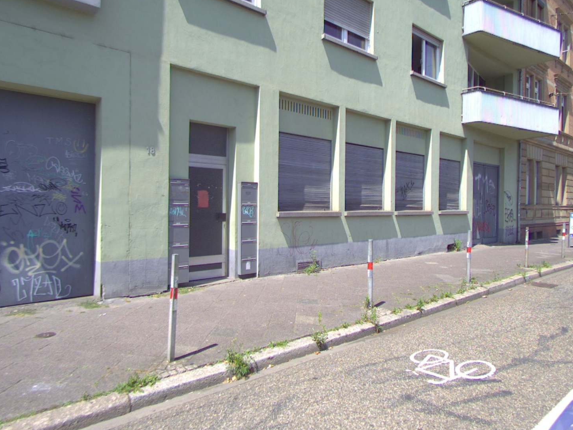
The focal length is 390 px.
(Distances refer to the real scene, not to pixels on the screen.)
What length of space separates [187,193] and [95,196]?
1.39m

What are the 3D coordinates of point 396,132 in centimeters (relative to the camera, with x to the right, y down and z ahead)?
(285, -208, 1030)

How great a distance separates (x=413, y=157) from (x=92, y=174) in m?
8.64

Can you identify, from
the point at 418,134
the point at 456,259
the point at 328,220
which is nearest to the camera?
the point at 328,220

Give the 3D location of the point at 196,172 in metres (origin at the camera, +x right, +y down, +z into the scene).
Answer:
(-1.60, -0.73, 6.88)

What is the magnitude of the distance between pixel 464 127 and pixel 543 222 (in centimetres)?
809

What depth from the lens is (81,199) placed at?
5.59 metres

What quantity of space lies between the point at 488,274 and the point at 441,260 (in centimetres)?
174

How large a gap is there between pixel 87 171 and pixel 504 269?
8655 mm

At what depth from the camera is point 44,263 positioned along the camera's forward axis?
5.33m

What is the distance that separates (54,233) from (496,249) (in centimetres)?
1256

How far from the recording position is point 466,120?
41.6 ft

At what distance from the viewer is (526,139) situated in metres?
16.4

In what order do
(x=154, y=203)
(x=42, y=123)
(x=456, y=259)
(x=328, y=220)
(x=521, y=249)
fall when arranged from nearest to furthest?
(x=42, y=123) → (x=154, y=203) → (x=328, y=220) → (x=456, y=259) → (x=521, y=249)

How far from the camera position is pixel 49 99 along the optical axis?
17.3 ft

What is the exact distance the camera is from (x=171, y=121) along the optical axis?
6.30 m

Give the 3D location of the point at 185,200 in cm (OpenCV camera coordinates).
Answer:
(-166, -23, 638)

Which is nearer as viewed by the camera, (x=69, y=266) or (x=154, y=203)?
(x=69, y=266)

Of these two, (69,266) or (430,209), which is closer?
(69,266)

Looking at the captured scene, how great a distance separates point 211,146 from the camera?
23.3ft

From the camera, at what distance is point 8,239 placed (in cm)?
502

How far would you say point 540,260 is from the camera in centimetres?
1056

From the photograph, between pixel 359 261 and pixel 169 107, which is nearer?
pixel 169 107
